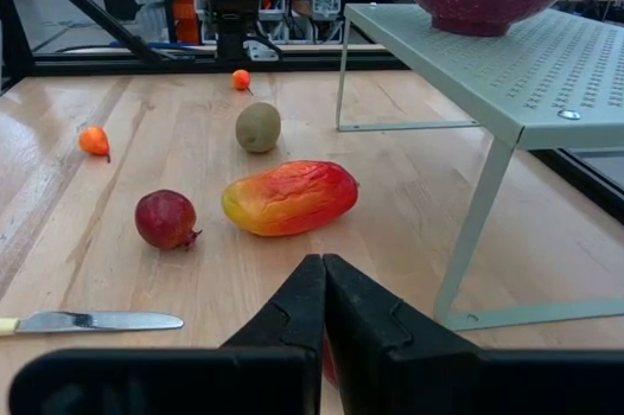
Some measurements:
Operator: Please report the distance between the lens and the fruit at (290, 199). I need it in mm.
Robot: About 318 mm.
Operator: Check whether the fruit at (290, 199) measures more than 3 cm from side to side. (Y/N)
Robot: Y.
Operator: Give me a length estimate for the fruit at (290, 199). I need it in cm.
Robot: About 11.6 cm.
